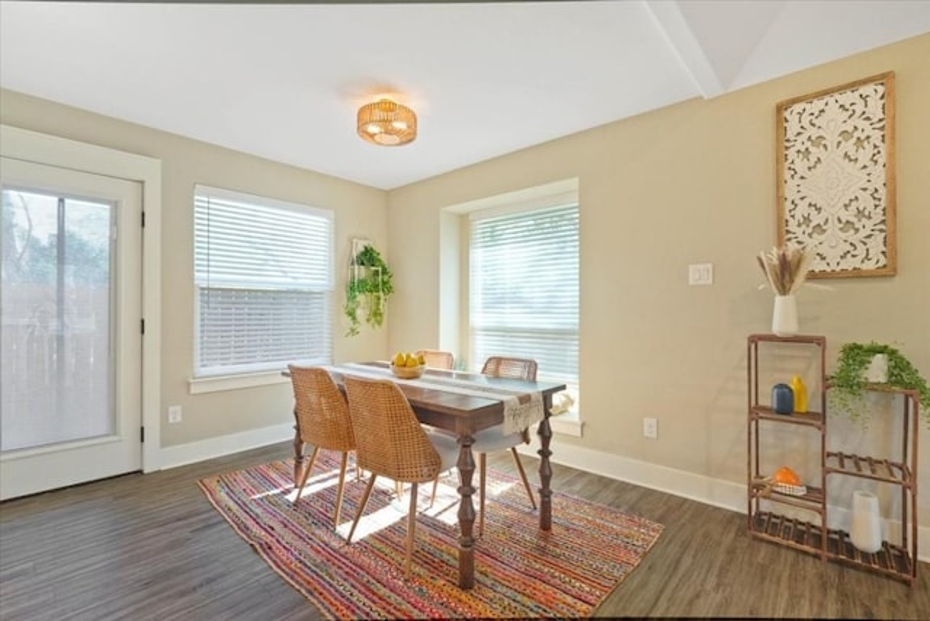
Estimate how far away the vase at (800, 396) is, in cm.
218.0
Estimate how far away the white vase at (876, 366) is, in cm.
192.7
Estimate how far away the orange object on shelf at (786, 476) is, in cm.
217.9
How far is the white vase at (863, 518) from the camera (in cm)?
199.6
